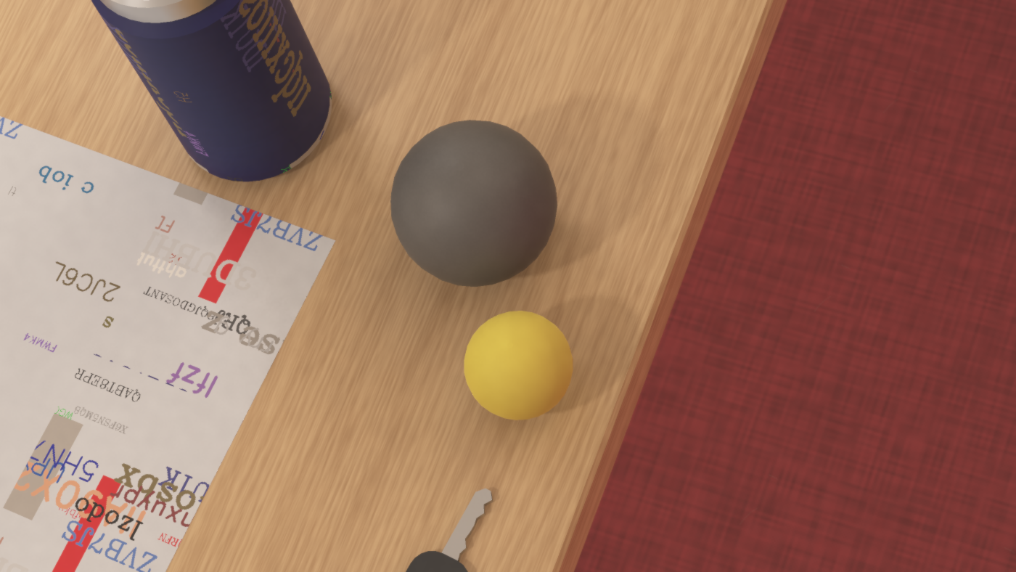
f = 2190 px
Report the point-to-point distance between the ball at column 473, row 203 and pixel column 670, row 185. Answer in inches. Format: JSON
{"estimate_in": 4.0}
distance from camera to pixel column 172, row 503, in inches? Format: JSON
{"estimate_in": 34.7}
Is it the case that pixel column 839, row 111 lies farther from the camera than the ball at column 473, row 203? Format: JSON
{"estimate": true}
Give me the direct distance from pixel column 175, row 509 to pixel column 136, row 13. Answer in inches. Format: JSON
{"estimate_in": 8.0}
